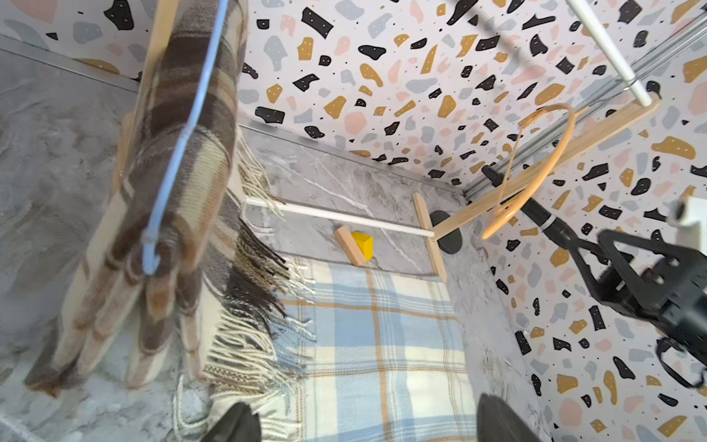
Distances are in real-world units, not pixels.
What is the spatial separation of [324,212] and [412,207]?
0.917ft

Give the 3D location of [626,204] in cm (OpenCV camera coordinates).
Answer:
(62.0, -3.4, 72.2)

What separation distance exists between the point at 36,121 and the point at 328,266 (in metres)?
0.400

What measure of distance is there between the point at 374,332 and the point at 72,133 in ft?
1.572

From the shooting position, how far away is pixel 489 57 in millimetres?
626

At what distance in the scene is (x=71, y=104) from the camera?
0.442 m

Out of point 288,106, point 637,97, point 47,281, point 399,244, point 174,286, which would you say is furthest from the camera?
point 399,244

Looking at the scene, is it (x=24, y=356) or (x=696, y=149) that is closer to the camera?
(x=24, y=356)

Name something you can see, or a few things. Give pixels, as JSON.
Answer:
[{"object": "blue wire hanger", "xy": [189, 127]}]

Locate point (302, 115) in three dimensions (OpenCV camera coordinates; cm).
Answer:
(-9.6, -18.8, 65.0)

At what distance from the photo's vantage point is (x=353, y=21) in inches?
20.17

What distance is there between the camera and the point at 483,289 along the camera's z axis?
0.815 meters

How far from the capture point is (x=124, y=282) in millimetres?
174

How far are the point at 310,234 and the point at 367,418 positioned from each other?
0.278 metres

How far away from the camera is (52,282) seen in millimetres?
352

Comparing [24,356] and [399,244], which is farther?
[399,244]

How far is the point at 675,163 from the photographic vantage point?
667mm

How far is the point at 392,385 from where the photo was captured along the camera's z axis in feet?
1.694
